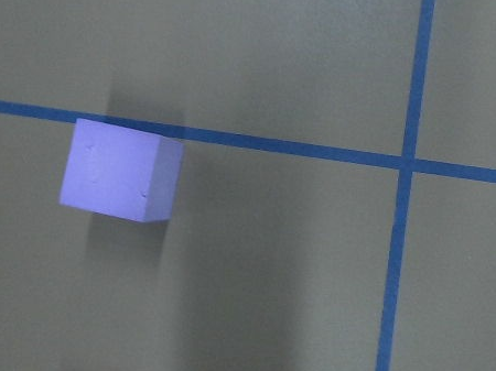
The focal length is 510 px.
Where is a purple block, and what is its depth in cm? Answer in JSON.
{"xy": [121, 173], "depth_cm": 34.7}
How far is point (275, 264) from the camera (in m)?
0.393
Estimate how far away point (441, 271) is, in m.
0.383
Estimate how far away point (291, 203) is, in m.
0.396
